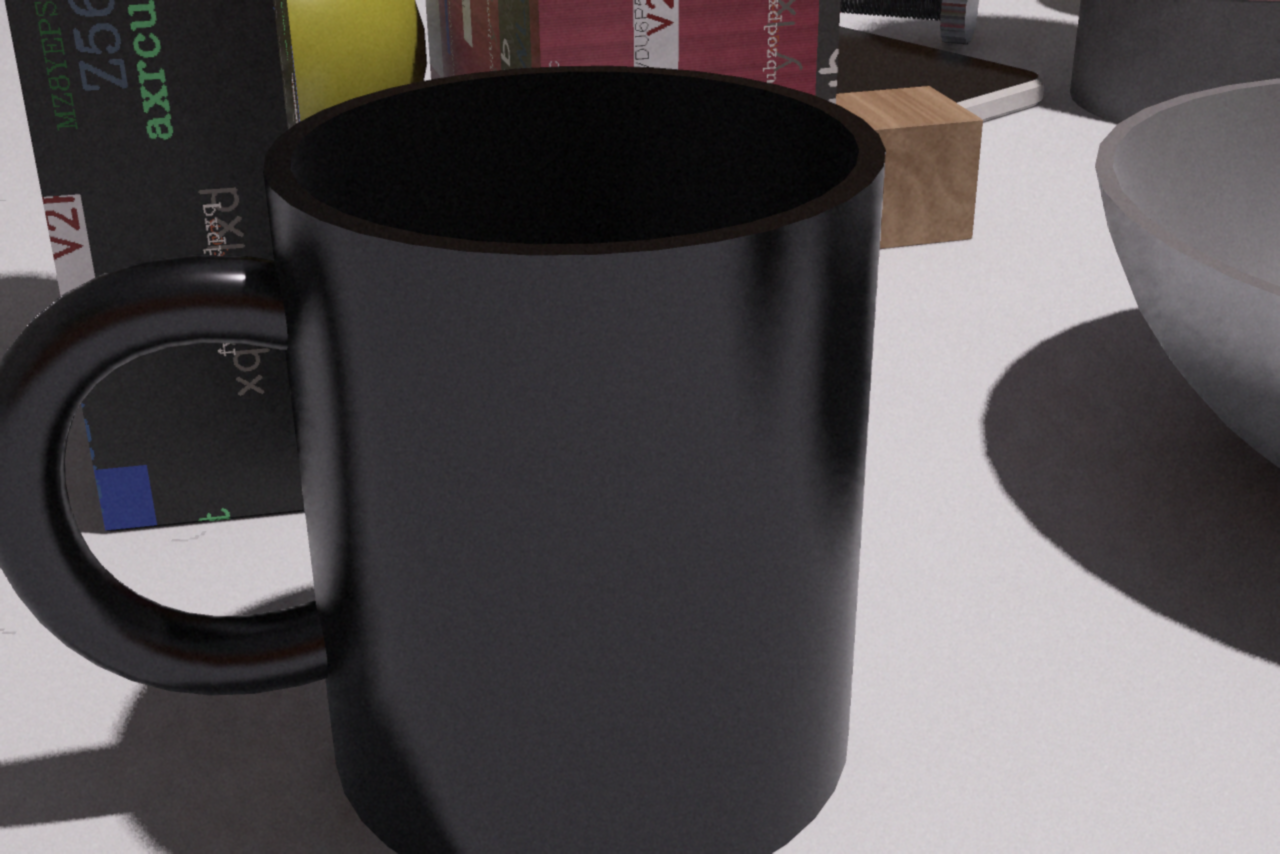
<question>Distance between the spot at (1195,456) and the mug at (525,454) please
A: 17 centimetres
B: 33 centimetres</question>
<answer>A</answer>
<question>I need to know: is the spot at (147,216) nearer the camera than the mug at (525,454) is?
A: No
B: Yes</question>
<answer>A</answer>
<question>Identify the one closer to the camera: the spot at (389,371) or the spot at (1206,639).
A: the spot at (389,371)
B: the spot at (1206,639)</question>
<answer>A</answer>
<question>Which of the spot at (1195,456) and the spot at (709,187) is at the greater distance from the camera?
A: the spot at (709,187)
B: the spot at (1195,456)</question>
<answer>B</answer>
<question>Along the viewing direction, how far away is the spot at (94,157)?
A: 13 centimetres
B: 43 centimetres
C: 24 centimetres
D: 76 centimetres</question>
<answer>C</answer>
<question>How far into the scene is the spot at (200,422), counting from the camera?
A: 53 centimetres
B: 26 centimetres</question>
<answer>B</answer>
